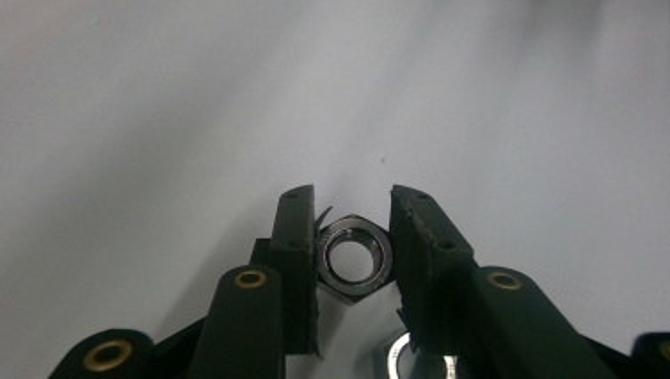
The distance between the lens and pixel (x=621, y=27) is 22.7 centimetres.
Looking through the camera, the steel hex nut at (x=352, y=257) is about 11.1 centimetres away.
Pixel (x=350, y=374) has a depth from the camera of 11.6 centimetres.
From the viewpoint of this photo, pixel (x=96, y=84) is 13.9 centimetres away.
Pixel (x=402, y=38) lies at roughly 18.5 centimetres from the camera.
